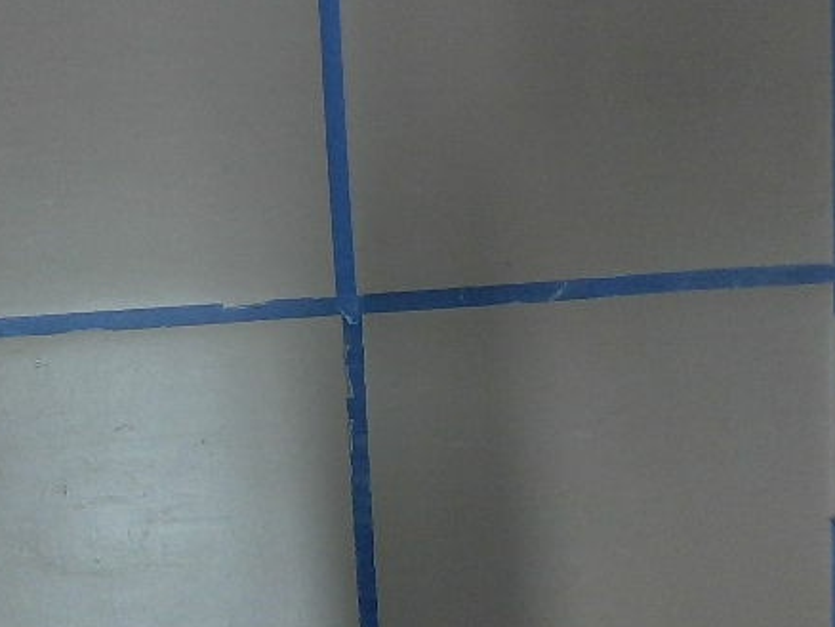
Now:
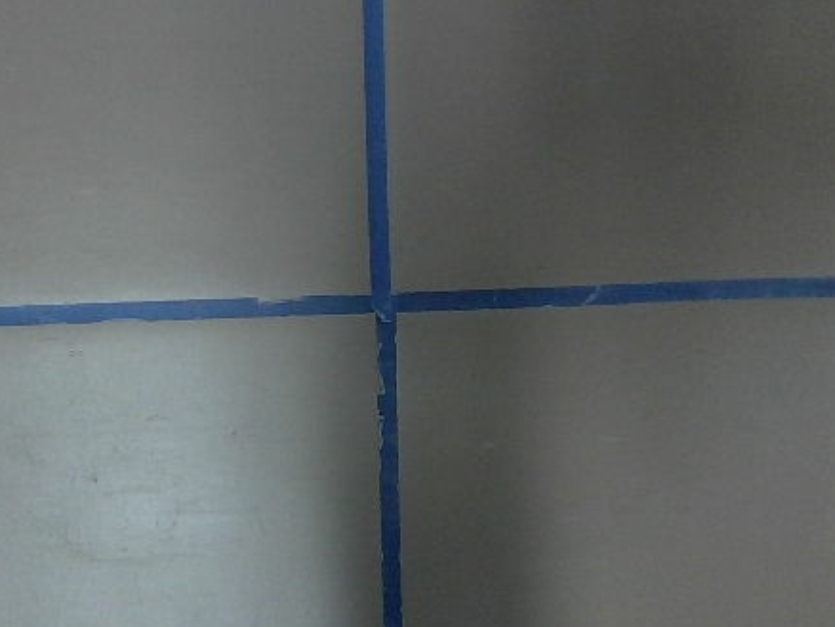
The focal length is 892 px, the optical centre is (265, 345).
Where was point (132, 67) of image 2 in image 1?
[88, 75]
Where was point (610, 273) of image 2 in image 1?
[578, 268]
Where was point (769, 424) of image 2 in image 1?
[743, 415]
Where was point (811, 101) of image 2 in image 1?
[774, 88]
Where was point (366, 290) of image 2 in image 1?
[332, 292]
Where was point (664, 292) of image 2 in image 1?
[632, 285]
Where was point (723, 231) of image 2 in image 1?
[690, 222]
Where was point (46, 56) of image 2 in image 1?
[1, 66]
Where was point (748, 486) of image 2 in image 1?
[724, 479]
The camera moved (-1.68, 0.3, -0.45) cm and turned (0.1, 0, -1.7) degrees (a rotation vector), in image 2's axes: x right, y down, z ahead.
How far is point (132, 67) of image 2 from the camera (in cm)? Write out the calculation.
Match in image 1: (88, 75)
Lens distortion: small
Corrected for the turn = (88, 75) rotated by (-0.1, 0, 1.7) degrees = (96, 72)
Disparity in x = 96 - 132 = -36 px
Pixels from centre = 96 - 265 = -169 px
Depth = (focal length * move right - pixels from centre * move ahead) / disparity = (892 * (-1.68) - (-169) * (-0.45)) / (-36) = (-1498.56 - 76.05) / (-36) = -1574.61 / (-36) = 43.7 cm
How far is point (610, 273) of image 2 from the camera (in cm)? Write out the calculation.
Match in image 1: (578, 268)
Lens distortion: small
Corrected for the turn = (578, 268) rotated by (-0.1, 0, 1.7) degrees = (580, 279)
Disparity in x = 580 - 610 = -30 px
Pixels from centre = 580 - 265 = 315 px
Depth = (focal length * move right - pixels from centre * move ahead) / disparity = (892 * (-1.68) - 315 * (-0.45)) / (-30) = (-1498.56 - (-141.75)) / (-30) = -1356.81 / (-30) = 45.2 cm
